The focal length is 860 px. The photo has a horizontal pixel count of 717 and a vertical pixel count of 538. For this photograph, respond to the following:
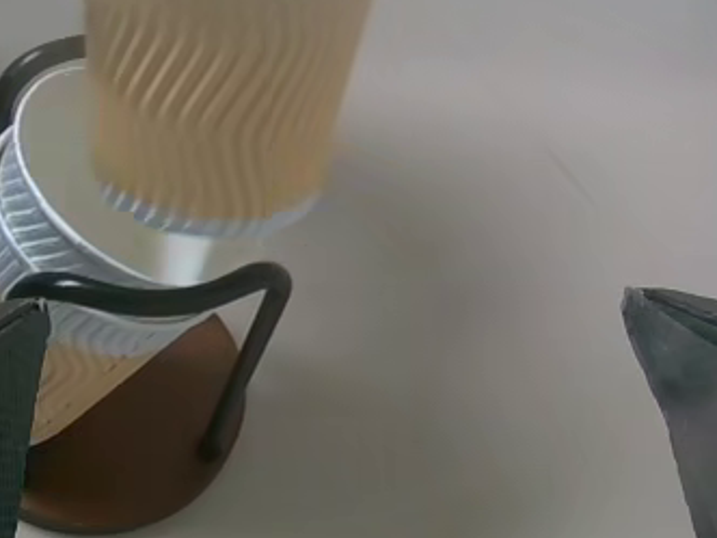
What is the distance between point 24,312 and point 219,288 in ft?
0.307

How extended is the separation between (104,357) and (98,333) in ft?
0.048

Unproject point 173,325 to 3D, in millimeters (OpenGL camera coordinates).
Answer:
(-43, -13, -195)

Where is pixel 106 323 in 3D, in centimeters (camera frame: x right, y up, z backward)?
(-5.5, -1.2, -18.2)

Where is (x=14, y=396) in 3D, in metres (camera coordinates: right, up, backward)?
(-0.036, -0.014, -0.087)

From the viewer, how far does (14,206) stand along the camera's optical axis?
0.177 m

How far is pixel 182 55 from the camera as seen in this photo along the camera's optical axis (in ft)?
0.507

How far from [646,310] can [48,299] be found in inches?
4.70

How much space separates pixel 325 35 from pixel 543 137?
12.36 inches

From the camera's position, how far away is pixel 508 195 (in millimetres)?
420

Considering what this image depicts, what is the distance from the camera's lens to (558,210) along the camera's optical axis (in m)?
0.427

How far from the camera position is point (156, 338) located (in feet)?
0.651

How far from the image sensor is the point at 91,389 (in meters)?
0.213

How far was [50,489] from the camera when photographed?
253 mm

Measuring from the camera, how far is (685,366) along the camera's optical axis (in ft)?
0.304

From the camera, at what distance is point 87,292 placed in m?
0.171
